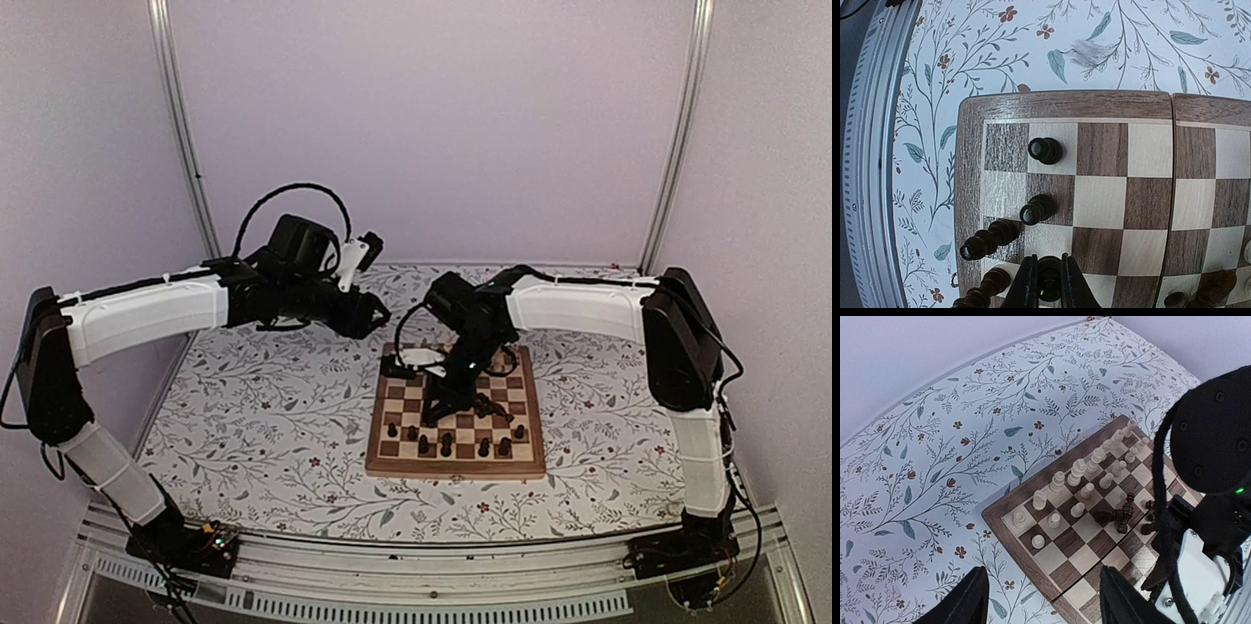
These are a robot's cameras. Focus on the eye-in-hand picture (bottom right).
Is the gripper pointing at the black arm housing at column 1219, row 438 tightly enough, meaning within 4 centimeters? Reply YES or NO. NO
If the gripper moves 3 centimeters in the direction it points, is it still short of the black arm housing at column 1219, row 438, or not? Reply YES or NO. NO
